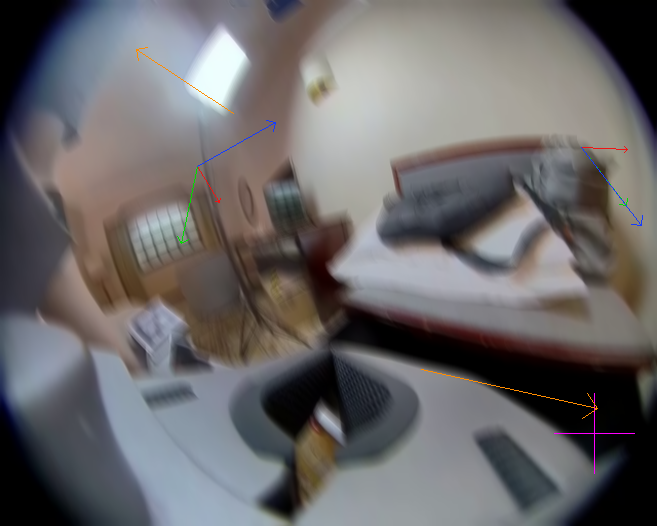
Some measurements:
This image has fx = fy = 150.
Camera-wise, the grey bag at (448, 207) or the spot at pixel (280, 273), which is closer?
the grey bag at (448, 207)
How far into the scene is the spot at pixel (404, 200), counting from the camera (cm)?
55.9 cm
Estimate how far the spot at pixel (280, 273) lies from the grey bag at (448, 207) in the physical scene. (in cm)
128.2 cm
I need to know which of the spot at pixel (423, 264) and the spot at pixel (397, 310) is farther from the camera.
the spot at pixel (423, 264)
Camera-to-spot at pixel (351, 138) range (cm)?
79.7 cm
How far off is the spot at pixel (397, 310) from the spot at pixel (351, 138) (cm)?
100.9 cm
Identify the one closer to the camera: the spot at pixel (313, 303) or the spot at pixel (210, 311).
the spot at pixel (313, 303)
